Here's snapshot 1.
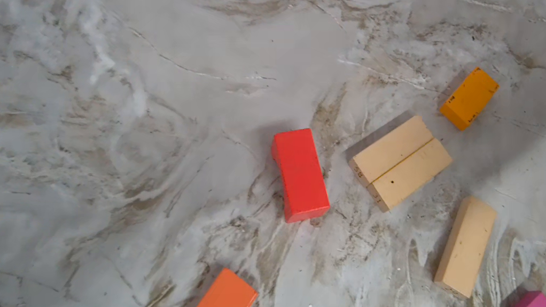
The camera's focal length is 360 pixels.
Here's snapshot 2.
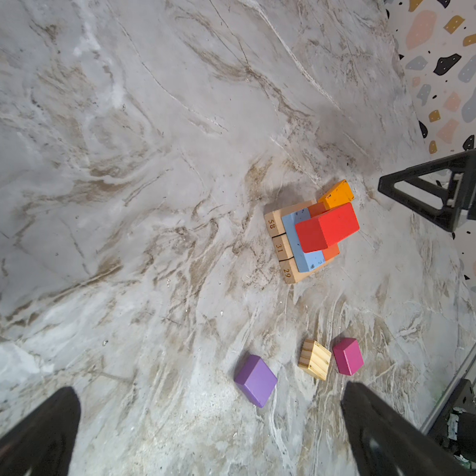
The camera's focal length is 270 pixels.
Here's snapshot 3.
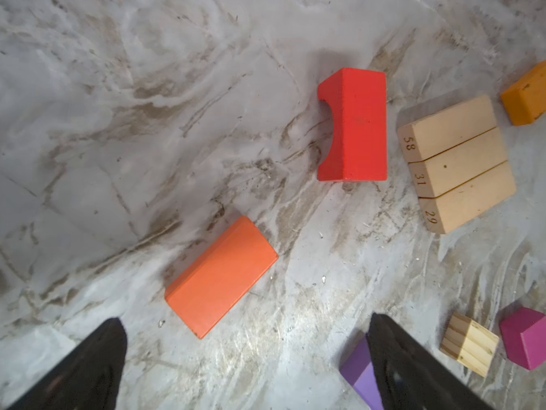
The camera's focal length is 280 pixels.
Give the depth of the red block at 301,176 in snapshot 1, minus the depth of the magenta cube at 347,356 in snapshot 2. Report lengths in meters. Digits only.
-0.045
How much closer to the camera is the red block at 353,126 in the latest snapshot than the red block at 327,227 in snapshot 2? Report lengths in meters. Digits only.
0.101
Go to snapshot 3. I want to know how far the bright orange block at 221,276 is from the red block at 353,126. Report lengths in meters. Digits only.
0.109
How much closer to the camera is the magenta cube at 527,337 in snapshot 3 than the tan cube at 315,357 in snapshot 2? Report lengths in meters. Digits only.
0.080
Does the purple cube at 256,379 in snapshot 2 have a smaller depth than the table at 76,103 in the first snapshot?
yes
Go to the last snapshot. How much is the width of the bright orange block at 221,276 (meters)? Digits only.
0.032
